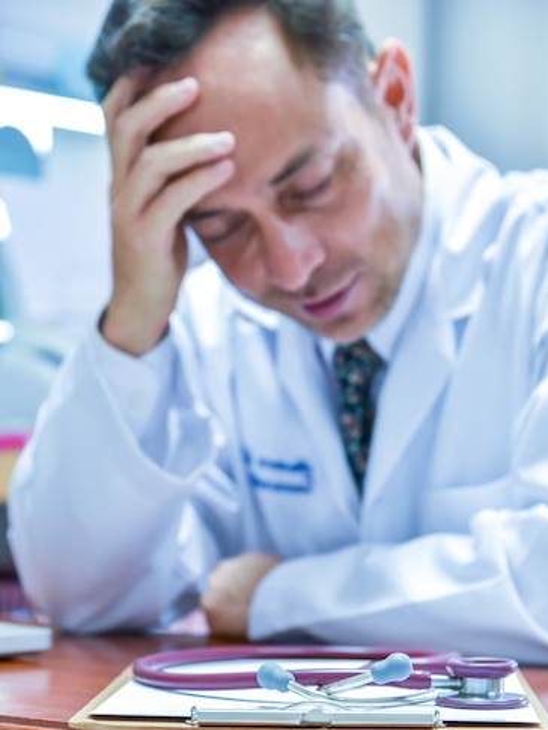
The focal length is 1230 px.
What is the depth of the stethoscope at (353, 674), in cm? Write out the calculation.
Edge pixels: (132, 669), (523, 694)
Physical size ≈ 21.3 cm
Apparent size = √((523 - 132)² + (694 - 669)²) = 392 px
Depth = focal length × physical size / apparent size = 1230 × 21.3 / 392 = 66.8 cm
